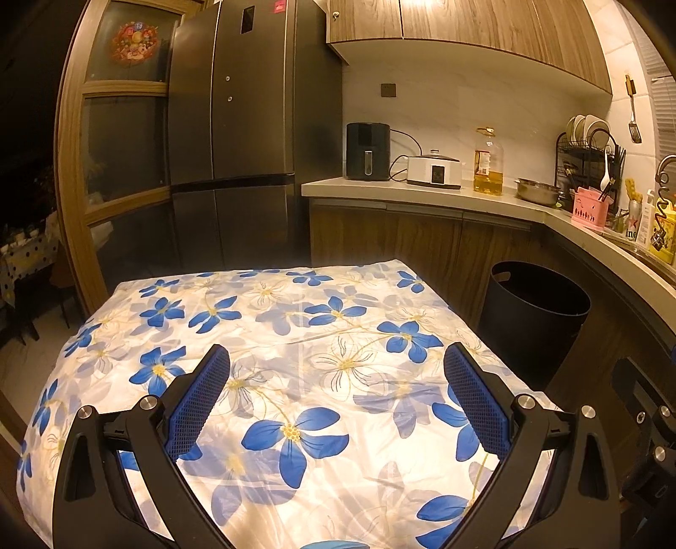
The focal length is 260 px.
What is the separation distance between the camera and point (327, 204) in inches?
40.34

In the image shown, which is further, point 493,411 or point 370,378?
point 370,378

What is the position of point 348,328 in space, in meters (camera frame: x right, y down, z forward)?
(0.019, 0.079, 0.388)

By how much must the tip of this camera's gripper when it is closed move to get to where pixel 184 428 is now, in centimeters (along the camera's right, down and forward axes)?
(-5.0, 1.5, -6.6)

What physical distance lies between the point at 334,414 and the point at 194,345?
0.750 ft

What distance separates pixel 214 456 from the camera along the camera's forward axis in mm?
184

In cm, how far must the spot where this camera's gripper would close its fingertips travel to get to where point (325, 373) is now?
19.6

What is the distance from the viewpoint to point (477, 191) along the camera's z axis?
1085 millimetres

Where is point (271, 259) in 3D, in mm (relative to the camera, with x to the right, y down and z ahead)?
(-267, -70, 1057)

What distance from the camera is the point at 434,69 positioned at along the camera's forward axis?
1.056 meters

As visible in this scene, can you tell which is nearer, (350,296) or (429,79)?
(350,296)

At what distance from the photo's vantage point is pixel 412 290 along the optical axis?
1.751 ft

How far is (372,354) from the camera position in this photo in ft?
1.107

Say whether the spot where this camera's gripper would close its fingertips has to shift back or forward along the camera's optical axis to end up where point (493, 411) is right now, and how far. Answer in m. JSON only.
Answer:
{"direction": "back", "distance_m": 0.066}

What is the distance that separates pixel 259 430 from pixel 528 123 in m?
1.751

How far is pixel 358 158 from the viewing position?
1.167m

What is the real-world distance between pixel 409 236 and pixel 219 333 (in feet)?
2.622

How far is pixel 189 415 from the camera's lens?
2.74 inches

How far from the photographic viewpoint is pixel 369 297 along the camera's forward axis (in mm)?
507

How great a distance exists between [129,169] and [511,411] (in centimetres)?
151.1

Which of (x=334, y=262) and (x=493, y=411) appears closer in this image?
(x=493, y=411)

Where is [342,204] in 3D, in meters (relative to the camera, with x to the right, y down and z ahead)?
(0.027, -0.284, 1.005)

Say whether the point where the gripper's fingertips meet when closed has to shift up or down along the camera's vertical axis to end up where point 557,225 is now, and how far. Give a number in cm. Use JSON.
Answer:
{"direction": "up", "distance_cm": 20.5}

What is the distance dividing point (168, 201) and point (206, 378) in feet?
4.772

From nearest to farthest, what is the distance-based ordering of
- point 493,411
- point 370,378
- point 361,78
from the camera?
1. point 493,411
2. point 370,378
3. point 361,78

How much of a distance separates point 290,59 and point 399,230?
0.802 m

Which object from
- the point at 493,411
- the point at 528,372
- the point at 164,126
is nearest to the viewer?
the point at 493,411
